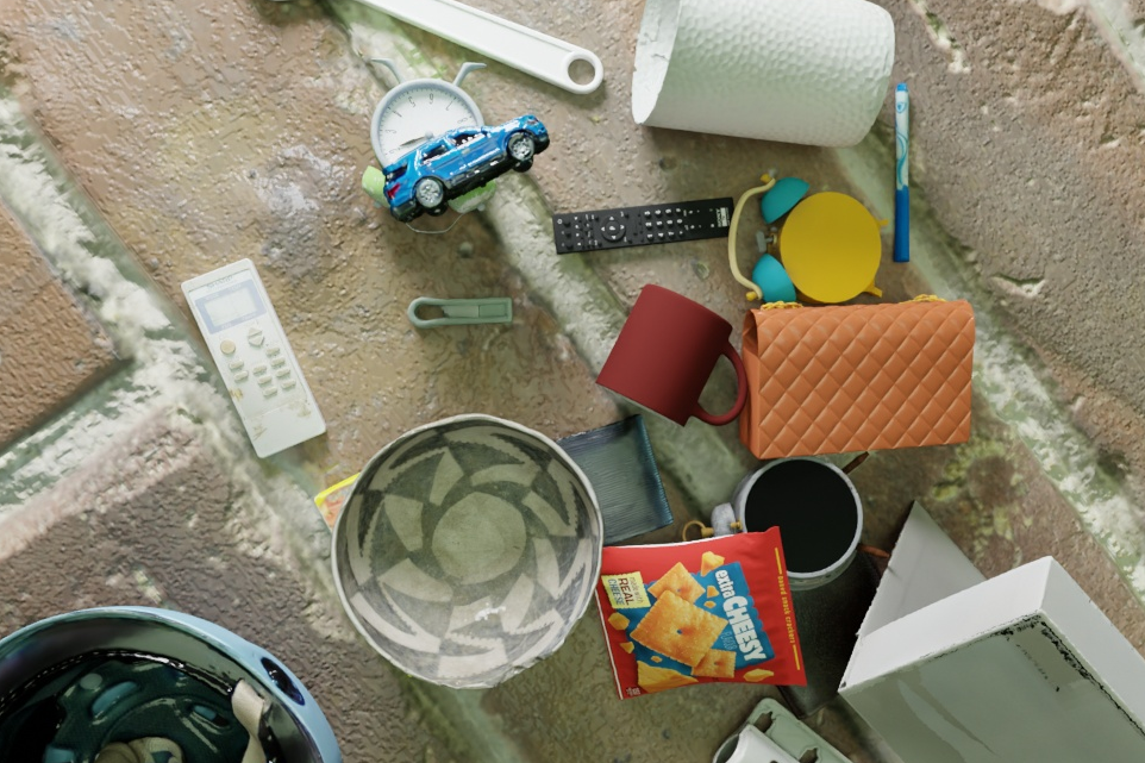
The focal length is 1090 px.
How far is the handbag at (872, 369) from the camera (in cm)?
83.0
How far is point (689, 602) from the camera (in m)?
0.786
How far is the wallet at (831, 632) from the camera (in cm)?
85.0
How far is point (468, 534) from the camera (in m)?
0.716
